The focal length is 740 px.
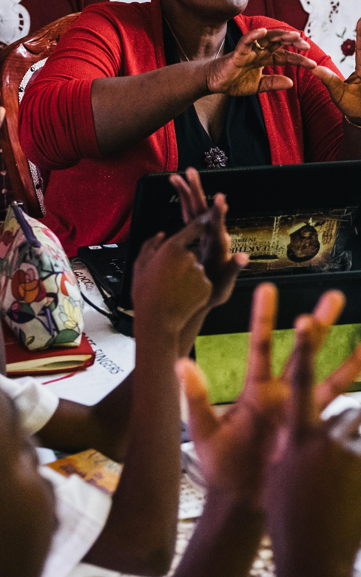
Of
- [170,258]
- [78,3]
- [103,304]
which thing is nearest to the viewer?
[170,258]

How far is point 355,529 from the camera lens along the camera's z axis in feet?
1.25

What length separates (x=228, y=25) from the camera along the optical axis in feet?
5.41

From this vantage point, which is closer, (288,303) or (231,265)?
(231,265)

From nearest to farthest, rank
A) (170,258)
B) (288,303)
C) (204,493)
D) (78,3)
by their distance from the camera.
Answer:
1. (204,493)
2. (170,258)
3. (288,303)
4. (78,3)

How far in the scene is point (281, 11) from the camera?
2.54 m

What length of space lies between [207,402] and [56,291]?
1.92 feet

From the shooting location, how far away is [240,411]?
42cm

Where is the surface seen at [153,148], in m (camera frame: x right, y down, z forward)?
(-0.05, -0.28, 1.49)

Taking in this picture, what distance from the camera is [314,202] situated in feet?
3.01

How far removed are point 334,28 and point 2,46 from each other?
1146 mm

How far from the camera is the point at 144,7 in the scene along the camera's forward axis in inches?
64.2

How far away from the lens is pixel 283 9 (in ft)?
8.32

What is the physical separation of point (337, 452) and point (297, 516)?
4 centimetres

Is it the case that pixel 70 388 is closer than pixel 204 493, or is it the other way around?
pixel 204 493

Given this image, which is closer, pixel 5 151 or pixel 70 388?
pixel 70 388

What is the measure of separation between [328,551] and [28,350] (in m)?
0.67

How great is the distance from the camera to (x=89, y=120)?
1.35m

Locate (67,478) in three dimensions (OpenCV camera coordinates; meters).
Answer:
(-0.09, 0.16, 0.63)

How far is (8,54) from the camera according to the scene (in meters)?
1.69

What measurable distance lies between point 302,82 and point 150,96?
0.49 meters

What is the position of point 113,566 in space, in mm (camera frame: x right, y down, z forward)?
(-50, 211, 573)

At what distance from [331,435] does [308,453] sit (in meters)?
0.02
